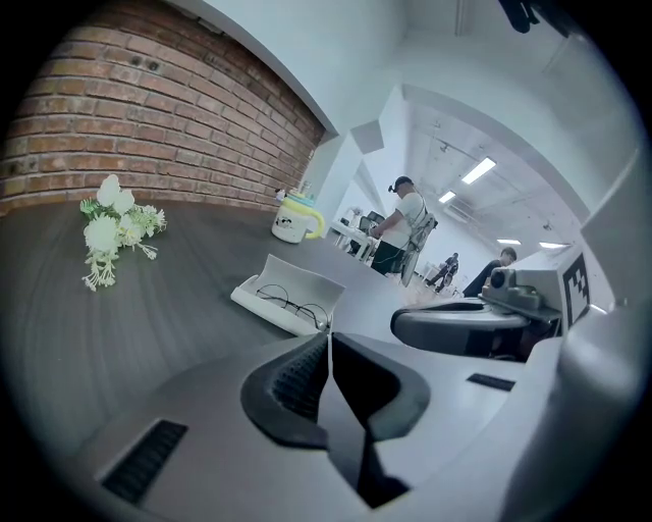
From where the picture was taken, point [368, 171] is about 1.690 m away.
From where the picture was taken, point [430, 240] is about 4.397 m away.
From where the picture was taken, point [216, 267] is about 0.250 m away.
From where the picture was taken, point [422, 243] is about 1.546 m away.
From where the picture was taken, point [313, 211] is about 0.522 m away.
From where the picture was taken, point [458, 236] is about 3.977 m away.
